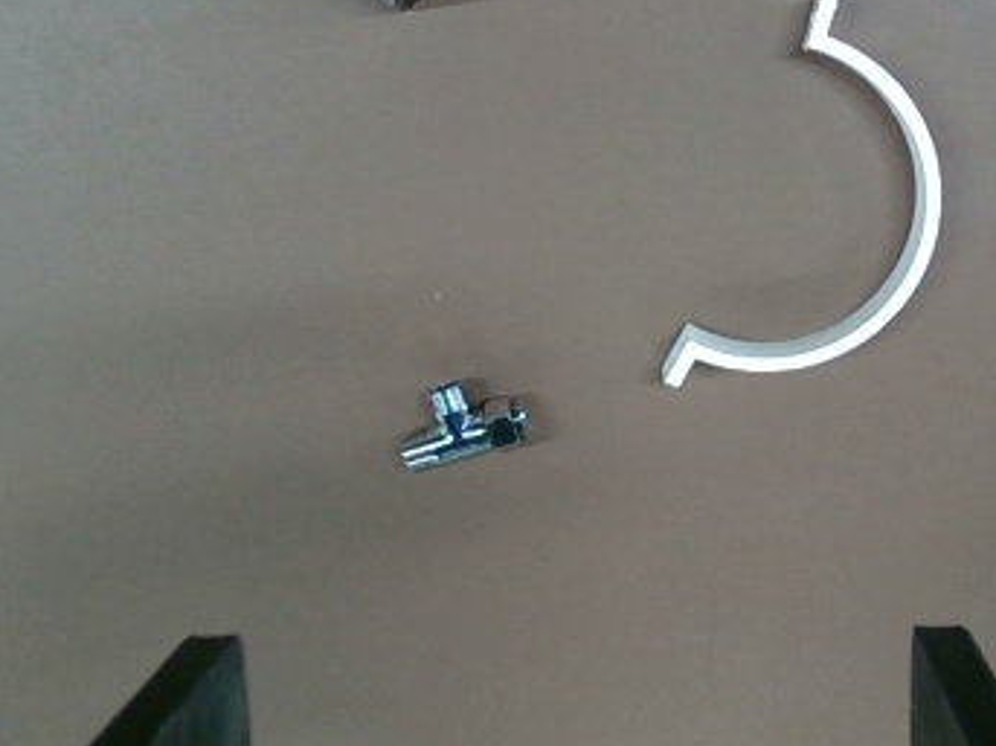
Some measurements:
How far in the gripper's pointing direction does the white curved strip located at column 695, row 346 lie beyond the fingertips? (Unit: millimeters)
360 millimeters

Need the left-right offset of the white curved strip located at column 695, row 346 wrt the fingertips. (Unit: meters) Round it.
right: 0.03 meters

